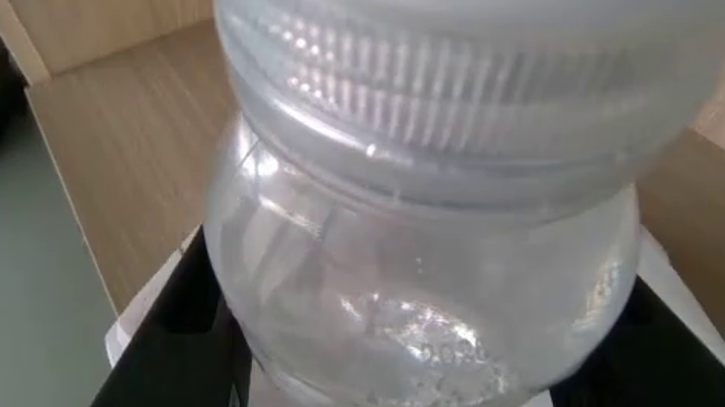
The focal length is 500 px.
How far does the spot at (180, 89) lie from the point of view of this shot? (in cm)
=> 46.7 cm
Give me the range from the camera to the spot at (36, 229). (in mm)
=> 1234 mm
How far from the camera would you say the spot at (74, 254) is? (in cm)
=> 119.0 cm
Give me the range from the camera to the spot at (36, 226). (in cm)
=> 124.1 cm
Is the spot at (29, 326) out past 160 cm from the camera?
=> No
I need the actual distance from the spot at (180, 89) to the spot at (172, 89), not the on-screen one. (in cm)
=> 0.7 cm
